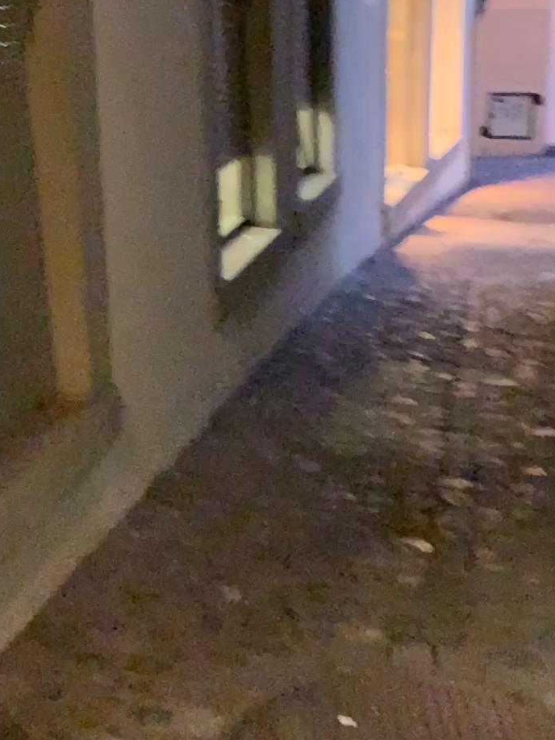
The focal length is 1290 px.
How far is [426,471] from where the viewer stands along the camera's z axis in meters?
4.03

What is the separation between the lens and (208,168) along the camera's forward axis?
4257 mm

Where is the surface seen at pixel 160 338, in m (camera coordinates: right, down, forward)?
(-0.35, -0.09, 3.81)

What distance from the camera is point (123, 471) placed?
11.9ft

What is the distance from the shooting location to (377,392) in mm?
4884

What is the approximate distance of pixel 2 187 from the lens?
2.92 metres

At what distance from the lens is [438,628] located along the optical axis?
2984 mm

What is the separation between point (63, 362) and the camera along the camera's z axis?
3244 millimetres

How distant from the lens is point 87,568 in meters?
3.22

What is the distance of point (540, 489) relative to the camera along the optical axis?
3.84 m

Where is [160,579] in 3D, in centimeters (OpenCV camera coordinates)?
(-29, 52, 318)
